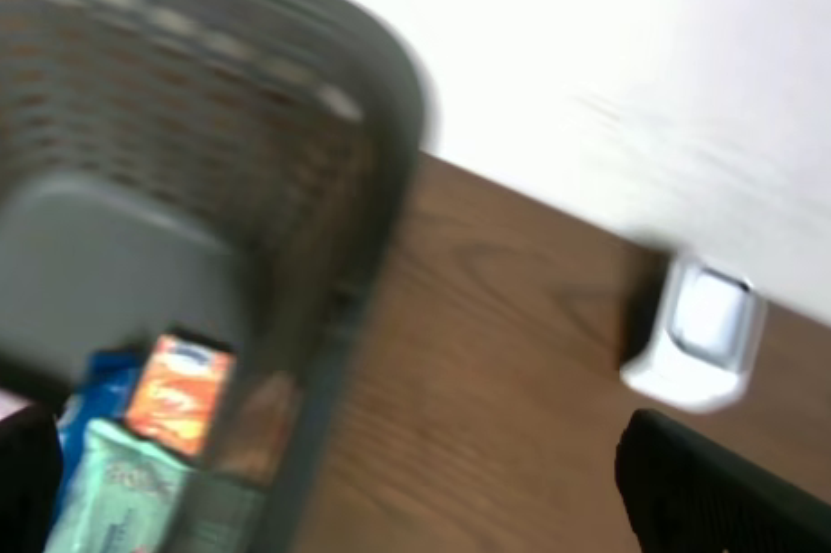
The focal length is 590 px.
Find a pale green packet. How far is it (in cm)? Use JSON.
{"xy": [127, 485], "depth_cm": 37.2}
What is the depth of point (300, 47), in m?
0.311
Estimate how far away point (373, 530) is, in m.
0.458
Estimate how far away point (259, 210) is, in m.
0.452
